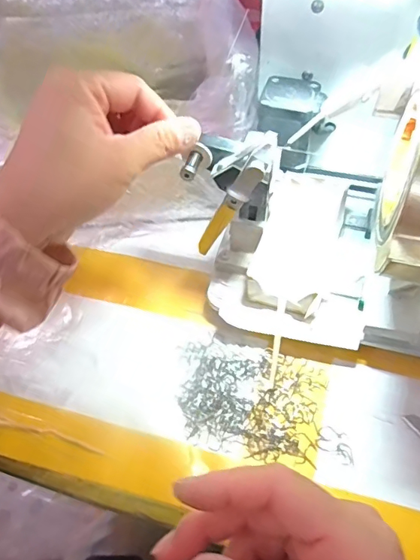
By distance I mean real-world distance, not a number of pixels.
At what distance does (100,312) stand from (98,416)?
8.5 centimetres

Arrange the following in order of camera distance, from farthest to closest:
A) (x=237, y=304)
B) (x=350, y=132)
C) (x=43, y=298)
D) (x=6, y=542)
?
(x=6, y=542) → (x=350, y=132) → (x=237, y=304) → (x=43, y=298)

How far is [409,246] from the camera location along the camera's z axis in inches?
8.87

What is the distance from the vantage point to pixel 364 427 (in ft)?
1.005

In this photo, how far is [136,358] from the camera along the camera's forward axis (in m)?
0.343

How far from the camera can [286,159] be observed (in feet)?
1.218

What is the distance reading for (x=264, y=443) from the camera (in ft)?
0.993

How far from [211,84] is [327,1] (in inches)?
3.86

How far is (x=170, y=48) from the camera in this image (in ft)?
1.456

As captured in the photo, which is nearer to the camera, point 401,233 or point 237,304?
point 401,233

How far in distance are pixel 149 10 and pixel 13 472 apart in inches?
15.63

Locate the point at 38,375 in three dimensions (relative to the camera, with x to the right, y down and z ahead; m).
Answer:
(-0.128, 0.071, 0.343)

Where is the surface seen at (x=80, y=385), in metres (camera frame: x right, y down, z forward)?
(-0.094, 0.077, 0.334)

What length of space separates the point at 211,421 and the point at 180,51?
340mm

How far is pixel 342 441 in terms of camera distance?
0.299 m

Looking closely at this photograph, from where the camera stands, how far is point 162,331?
1.172 ft

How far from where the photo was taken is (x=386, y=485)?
0.286 meters

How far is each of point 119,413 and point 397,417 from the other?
19.3 centimetres

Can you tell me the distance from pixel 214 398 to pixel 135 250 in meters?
0.163

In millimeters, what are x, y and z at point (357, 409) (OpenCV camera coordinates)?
(101, 89, 313)

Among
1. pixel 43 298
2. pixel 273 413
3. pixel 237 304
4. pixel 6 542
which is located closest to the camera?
pixel 43 298

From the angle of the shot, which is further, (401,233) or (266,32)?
(266,32)

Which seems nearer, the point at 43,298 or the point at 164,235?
the point at 43,298
